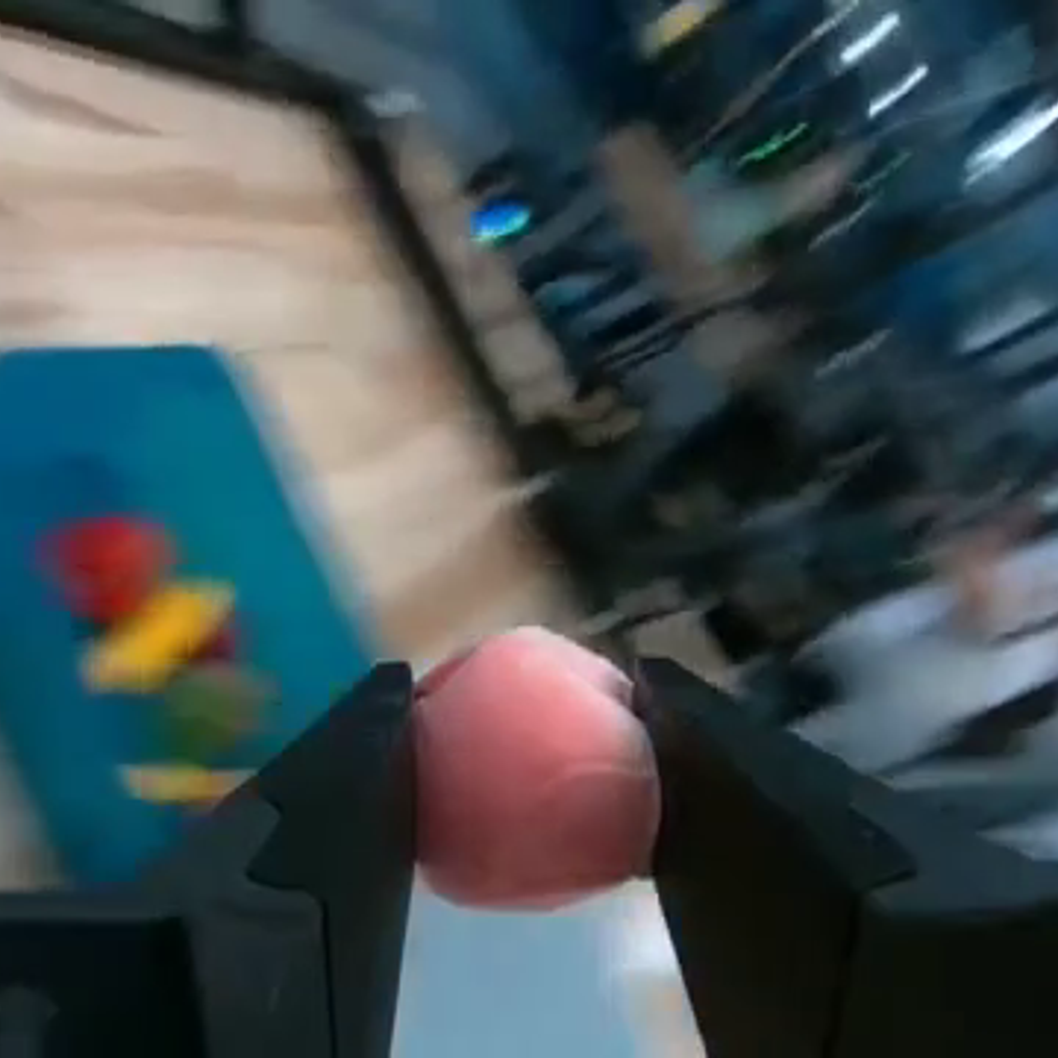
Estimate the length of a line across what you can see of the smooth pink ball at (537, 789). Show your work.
Real size ≈ 2.8 cm
Edge pixels: (532, 629), (541, 905)
Size in the image = √((541 - 532)² + (905 - 629)²) = 276 px
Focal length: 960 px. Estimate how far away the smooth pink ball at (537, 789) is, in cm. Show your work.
Depth = focal length × real size / size in the image = 960 × 2.8 / 276 = 9.7 cm
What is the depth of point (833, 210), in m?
3.095
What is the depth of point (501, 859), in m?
0.092
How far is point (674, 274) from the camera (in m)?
1.862
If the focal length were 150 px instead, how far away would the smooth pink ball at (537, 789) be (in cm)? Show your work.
Depth = focal length × real size / size in the image = 150 × 2.8 / 276 = 1.5 cm
